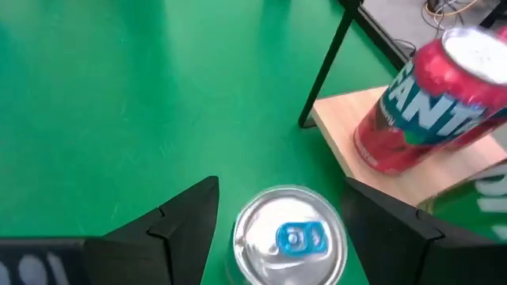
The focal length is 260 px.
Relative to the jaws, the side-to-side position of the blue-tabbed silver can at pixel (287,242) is 0.3cm to the right.
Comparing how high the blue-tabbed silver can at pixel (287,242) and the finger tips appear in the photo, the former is lower.
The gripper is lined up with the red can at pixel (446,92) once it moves 11.1cm to the right and 3.0cm up.
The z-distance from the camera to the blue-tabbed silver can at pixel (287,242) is 11.3cm.
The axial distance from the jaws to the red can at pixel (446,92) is 6.8cm.
